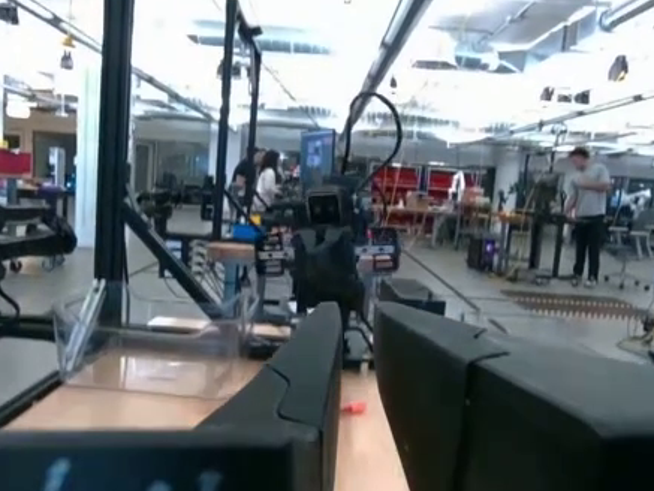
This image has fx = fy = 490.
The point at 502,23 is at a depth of 485 centimetres.
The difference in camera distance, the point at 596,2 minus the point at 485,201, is -98 centimetres.
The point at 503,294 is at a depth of 486 centimetres.
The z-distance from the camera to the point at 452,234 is 546 centimetres.
